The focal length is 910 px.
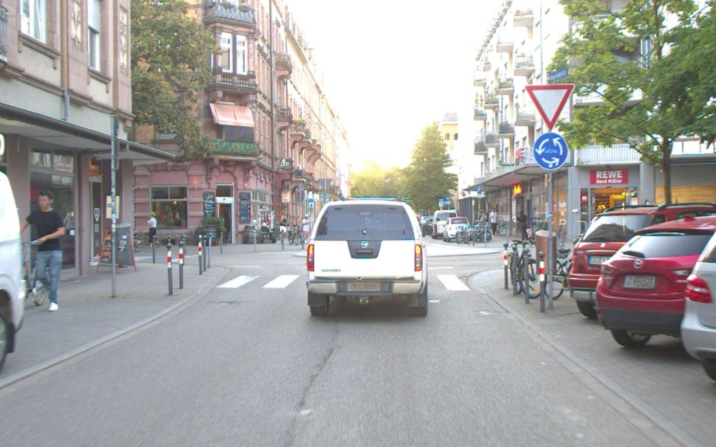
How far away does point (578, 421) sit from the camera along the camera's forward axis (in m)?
6.83

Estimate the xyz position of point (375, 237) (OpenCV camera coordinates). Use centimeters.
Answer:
(26, 20, 1330)

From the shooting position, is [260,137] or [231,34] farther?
[260,137]

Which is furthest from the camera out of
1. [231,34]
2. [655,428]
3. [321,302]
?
[231,34]

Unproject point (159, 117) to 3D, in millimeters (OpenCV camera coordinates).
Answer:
(-9067, -4637, 42212)

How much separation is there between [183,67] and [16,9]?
98.9 feet

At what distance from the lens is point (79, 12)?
74.5 ft

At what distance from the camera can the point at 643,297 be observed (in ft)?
31.1

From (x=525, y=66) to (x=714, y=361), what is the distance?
45913 mm

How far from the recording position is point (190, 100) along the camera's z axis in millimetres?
48835

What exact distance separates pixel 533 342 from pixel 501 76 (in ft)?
160

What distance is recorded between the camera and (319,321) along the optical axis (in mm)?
13416

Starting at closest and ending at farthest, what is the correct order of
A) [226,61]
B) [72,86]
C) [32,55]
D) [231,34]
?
[32,55]
[72,86]
[231,34]
[226,61]

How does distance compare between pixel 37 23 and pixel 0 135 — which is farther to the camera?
pixel 37 23

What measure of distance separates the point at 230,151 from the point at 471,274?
28.0 meters

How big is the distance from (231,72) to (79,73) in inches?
1064

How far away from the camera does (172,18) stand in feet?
139

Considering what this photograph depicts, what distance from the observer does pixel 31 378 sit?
28.6 ft

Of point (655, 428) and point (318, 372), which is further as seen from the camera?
point (318, 372)

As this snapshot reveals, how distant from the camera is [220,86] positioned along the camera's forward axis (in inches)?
1896

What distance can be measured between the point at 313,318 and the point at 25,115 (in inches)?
262

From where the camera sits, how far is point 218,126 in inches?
1977

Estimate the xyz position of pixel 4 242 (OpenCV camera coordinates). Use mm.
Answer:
(-3373, 176, 8898)
